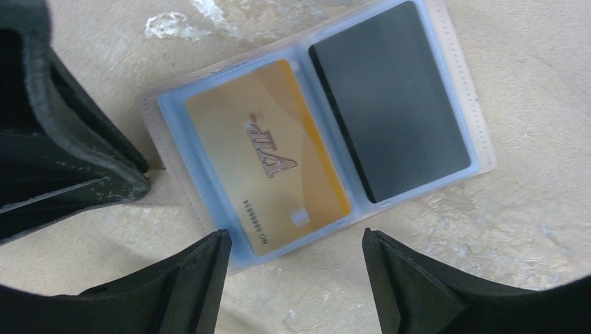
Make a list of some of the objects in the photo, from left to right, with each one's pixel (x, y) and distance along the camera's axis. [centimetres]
gold card: [258, 130], 14.9 cm
clear plastic card holder: [283, 146], 15.1 cm
dark gray card: [380, 76], 15.1 cm

